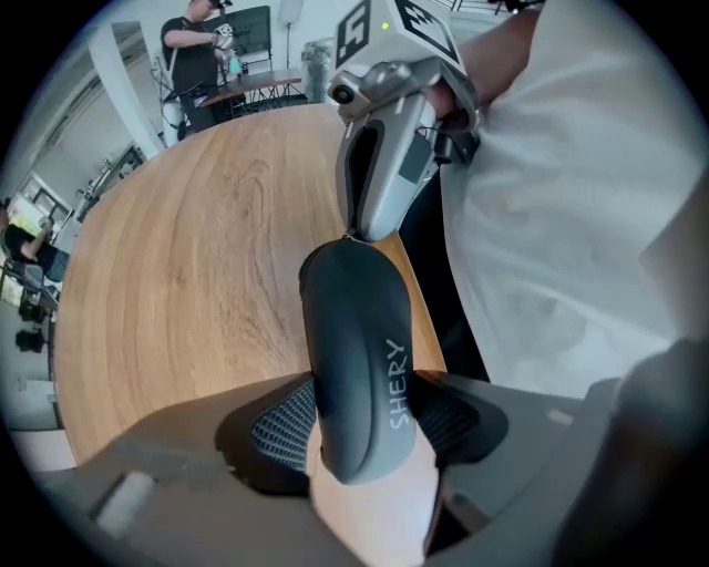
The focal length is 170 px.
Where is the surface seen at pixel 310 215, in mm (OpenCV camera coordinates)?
(-57, -87, 186)

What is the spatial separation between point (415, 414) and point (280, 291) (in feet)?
0.487

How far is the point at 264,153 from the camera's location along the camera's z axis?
0.214 meters

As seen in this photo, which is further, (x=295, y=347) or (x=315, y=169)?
(x=315, y=169)

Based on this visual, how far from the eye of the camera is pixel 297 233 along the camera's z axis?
17.7 centimetres

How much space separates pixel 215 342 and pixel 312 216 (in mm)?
172

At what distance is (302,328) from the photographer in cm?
14.9

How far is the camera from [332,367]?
0.241 feet

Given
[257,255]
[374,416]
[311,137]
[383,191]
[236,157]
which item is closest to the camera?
[374,416]

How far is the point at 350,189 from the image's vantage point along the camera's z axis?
0.347 ft

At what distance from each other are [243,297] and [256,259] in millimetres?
42

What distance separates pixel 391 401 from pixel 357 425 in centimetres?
2.0

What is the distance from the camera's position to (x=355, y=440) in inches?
2.50

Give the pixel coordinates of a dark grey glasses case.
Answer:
[355,343]

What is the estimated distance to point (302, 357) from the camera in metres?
0.141

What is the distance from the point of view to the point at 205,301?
13.9 centimetres

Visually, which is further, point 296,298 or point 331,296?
point 296,298

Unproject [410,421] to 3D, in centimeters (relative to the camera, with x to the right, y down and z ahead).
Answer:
(2.7, 6.9, 7.1)
